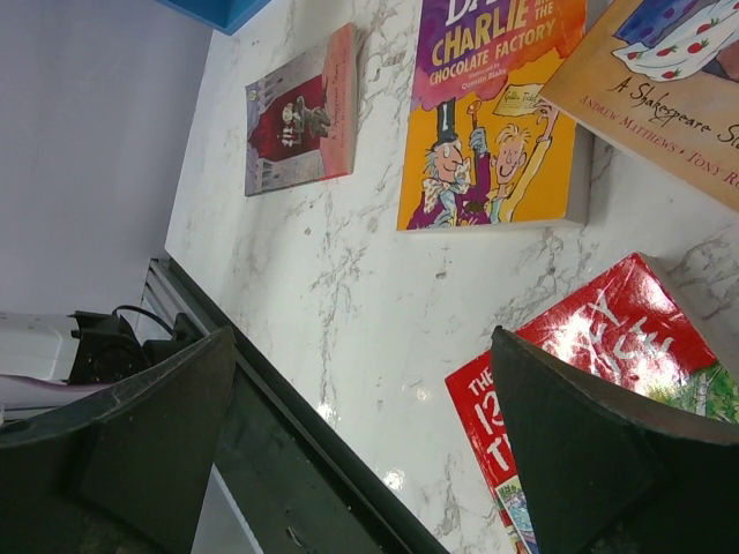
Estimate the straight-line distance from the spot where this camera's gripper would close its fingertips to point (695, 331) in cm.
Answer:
13.1

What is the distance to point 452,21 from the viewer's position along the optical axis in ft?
0.976

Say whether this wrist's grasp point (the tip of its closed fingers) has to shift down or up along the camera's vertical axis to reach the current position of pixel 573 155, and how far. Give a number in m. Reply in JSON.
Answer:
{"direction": "up", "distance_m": 0.080}

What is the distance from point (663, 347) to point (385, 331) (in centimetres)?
18.9

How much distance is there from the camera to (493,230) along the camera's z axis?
27.4 centimetres

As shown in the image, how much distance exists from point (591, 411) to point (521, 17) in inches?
9.68

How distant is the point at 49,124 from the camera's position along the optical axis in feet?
2.144

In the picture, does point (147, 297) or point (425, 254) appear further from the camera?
point (147, 297)

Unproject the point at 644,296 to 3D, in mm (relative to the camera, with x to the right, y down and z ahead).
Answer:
(116, 8, 187)

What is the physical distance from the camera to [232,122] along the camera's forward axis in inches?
23.49

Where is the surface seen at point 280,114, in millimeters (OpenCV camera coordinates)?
(-92, -172, 475)

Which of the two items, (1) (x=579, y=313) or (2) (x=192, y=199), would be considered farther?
(2) (x=192, y=199)

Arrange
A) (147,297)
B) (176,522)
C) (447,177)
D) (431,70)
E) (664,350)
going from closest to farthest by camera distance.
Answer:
(176,522), (664,350), (447,177), (431,70), (147,297)

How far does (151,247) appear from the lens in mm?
803

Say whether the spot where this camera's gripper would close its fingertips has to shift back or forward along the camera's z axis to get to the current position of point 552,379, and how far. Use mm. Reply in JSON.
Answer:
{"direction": "back", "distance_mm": 49}

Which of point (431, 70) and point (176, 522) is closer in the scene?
point (176, 522)

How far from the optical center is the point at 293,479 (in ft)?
1.312

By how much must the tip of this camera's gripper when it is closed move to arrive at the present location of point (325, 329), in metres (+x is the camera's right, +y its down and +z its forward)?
(-0.035, 0.024, 0.245)

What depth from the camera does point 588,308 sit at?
205 mm

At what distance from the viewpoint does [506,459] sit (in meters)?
0.234

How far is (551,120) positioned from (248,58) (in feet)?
1.571

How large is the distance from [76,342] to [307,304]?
0.815 feet

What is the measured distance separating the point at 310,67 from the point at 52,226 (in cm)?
52.9

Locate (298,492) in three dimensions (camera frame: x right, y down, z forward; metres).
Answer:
(-0.060, 0.187, 0.392)

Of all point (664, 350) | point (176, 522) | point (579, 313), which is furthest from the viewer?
point (579, 313)

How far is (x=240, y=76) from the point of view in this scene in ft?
1.957

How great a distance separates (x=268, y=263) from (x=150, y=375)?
1.261 feet
